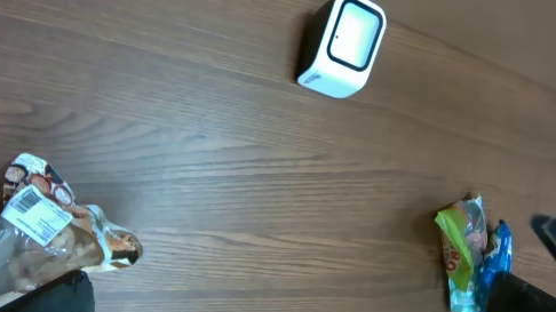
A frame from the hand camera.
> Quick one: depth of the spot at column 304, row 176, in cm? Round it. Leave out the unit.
54
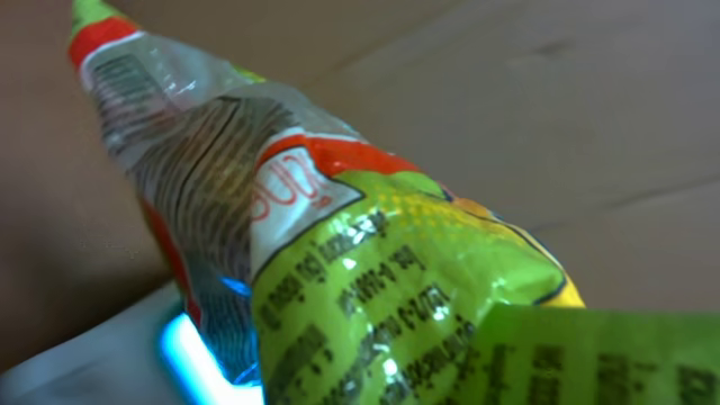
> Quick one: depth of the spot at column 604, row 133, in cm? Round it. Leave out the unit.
20
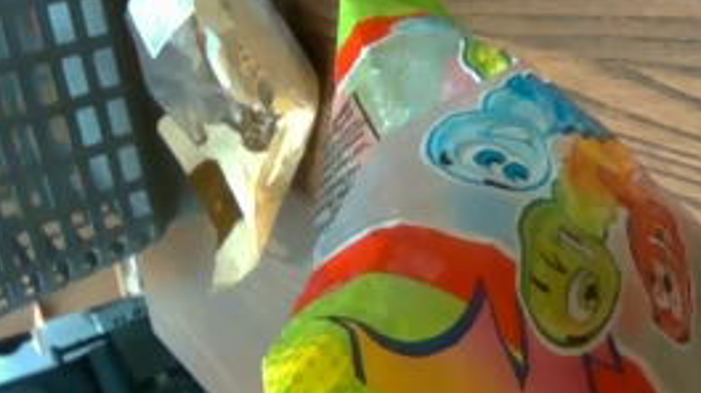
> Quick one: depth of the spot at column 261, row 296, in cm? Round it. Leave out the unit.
65
